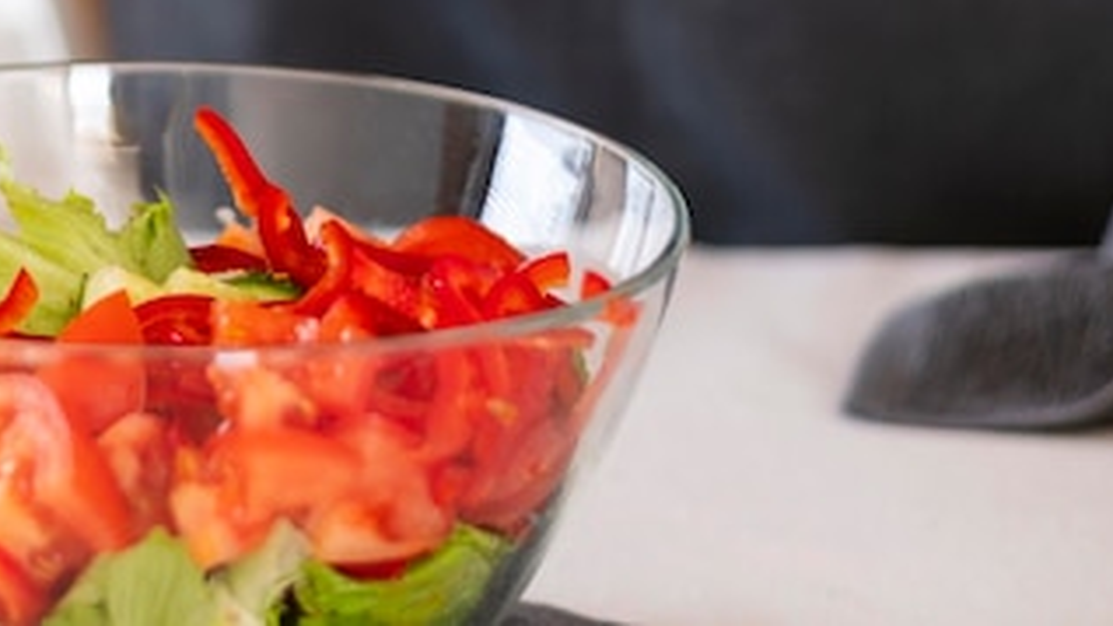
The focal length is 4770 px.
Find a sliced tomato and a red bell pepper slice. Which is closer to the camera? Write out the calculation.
Sliced tomato: pixel (36, 480), depth ≈ 94.1 cm
Red bell pepper slice: pixel (260, 201), depth ≈ 105.9 cm
Comparison: 94.1 < 105.9
Answer: sliced tomato
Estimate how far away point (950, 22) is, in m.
1.636
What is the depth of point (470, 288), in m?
1.009
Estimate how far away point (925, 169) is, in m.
1.664
